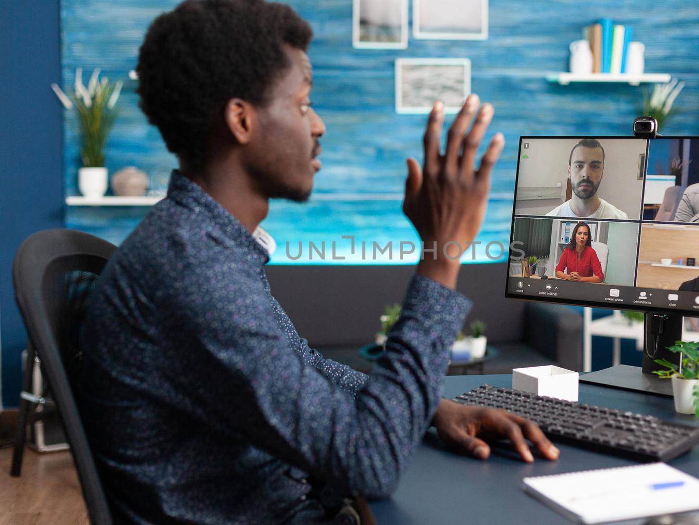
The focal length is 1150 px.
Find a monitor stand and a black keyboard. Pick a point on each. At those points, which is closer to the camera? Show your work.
Monitor stand: pixel (651, 352), depth ≈ 218.3 cm
Black keyboard: pixel (592, 425), depth ≈ 180.3 cm
Comparison: 180.3 < 218.3
Closer to the camera: black keyboard
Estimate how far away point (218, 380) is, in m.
1.552
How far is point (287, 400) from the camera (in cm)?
153.4
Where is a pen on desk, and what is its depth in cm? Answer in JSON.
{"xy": [624, 489], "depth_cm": 159.4}
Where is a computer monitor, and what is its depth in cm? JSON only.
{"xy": [652, 228], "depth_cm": 207.7}
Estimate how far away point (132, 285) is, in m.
1.590
